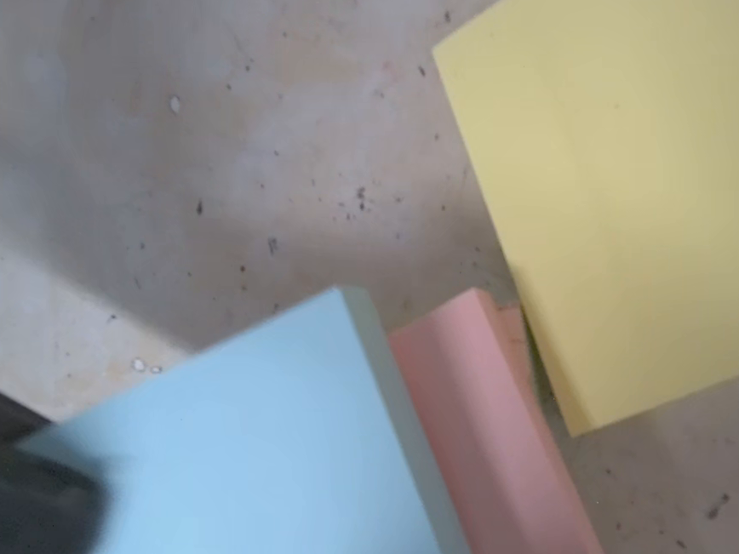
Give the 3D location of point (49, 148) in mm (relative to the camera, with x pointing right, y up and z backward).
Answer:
(-86, 31, -188)

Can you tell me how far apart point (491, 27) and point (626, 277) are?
0.051m

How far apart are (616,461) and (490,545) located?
32mm

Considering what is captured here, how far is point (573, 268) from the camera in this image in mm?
101

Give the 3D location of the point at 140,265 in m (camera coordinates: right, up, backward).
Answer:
(-0.058, 0.001, -0.168)

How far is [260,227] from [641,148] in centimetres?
9.0

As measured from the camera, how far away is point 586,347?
0.098m

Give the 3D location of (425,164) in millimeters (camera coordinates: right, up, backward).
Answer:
(13, 22, -128)

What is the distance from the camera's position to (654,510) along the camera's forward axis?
9.7 cm

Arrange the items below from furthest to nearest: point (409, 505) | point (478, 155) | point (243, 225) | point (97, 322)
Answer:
point (97, 322)
point (243, 225)
point (478, 155)
point (409, 505)

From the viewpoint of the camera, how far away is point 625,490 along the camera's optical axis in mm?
100

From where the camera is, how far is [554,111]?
0.347ft

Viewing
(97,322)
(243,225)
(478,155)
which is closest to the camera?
(478,155)

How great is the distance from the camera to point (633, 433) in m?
0.100

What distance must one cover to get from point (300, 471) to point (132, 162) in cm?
10.9

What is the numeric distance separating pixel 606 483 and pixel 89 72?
6.54 inches

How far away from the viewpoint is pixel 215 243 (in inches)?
6.12

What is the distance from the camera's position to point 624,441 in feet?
0.331

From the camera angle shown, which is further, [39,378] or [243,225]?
[39,378]

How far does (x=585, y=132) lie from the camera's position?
4.03 inches

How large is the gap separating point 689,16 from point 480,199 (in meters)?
0.048

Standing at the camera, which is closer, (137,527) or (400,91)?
(137,527)

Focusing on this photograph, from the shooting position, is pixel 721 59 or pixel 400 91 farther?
pixel 400 91
